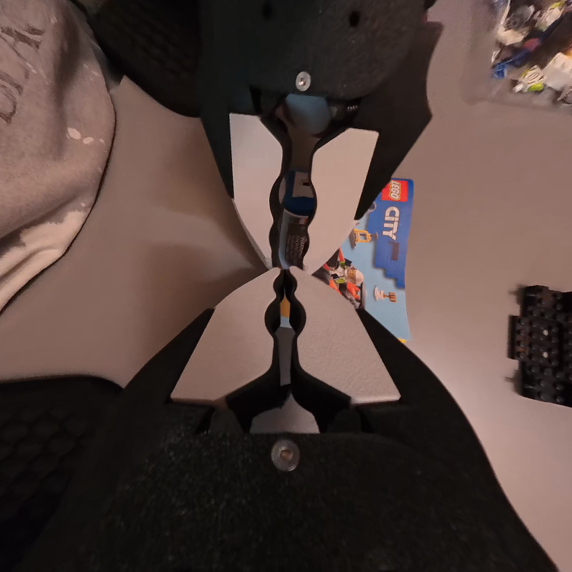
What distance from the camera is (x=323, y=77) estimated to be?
9.1cm

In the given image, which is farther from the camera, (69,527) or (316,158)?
(316,158)

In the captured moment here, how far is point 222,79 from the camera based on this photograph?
10.2cm

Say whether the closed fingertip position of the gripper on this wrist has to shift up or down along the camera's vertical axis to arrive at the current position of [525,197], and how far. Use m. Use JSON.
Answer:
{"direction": "up", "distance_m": 0.065}

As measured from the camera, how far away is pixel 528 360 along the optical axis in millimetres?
171

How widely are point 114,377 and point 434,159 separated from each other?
1.056 feet

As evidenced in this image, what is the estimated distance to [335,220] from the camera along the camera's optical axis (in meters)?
0.13

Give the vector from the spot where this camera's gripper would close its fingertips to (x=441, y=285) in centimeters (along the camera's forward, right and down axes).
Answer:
(4.5, 12.3, 0.8)

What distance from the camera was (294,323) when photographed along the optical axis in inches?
4.17

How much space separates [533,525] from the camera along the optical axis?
156 millimetres

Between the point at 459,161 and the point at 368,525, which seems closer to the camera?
the point at 368,525

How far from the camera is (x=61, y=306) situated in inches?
7.93

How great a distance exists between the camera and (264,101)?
0.10m

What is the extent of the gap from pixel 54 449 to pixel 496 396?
1.012 feet

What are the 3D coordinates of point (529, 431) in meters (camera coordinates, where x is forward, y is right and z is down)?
(0.167, 0.169, 0.101)

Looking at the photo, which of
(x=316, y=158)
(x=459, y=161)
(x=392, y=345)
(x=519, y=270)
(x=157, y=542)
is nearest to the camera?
(x=157, y=542)

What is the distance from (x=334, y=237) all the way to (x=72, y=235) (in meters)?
0.22

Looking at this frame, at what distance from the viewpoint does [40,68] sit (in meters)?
0.18

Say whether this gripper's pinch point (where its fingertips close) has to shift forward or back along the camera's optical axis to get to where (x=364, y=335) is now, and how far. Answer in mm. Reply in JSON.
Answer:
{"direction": "back", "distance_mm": 60}

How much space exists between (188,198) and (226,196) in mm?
35

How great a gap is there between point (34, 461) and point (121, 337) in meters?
0.09

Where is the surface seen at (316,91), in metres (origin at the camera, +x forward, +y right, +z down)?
(0.094, 0.012, -0.076)

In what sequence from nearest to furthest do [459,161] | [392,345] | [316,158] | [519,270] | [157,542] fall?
[157,542]
[392,345]
[316,158]
[519,270]
[459,161]

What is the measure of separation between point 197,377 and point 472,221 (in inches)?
9.23

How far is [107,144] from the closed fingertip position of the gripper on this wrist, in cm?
21.9

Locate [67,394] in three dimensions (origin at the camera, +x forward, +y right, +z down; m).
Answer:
(0.170, -0.155, 0.077)

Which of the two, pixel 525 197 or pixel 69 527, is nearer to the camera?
pixel 69 527
